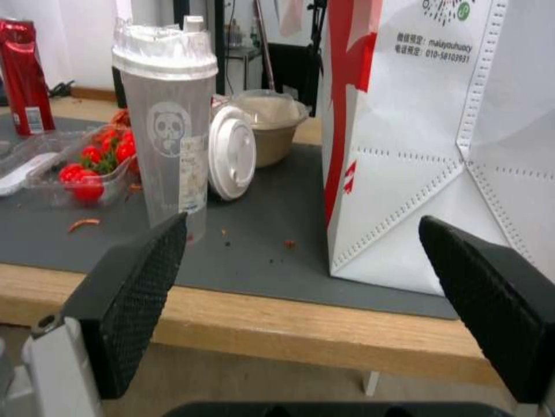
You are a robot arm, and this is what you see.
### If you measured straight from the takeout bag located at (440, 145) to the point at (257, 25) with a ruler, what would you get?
About 2.649 m

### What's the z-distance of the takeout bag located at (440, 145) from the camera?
About 0.226 m

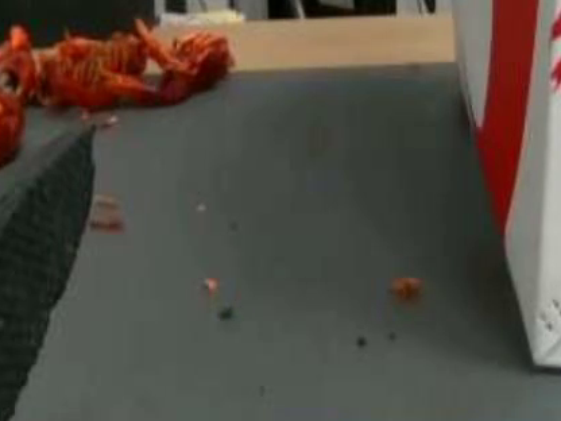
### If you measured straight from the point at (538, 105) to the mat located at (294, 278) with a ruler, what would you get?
About 0.124 m

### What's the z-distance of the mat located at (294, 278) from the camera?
About 0.286 m

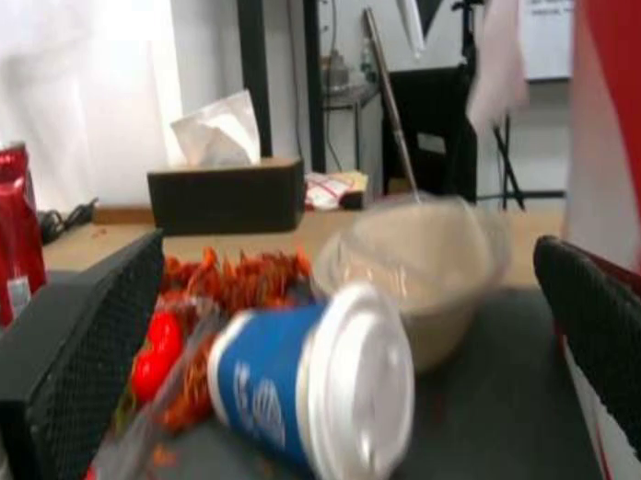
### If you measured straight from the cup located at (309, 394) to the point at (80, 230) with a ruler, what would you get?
About 0.691 m

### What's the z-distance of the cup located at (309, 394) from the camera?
About 0.235 m

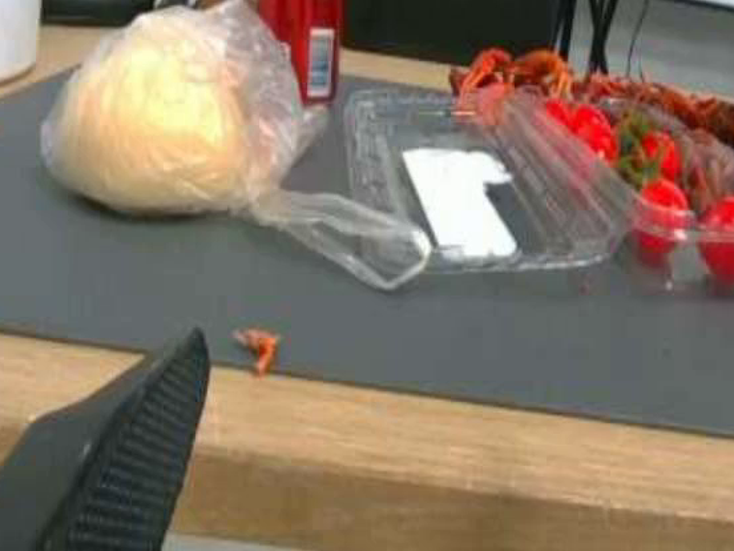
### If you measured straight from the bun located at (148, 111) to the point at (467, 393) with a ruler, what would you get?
About 0.150 m

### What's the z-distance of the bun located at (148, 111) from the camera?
About 0.257 m

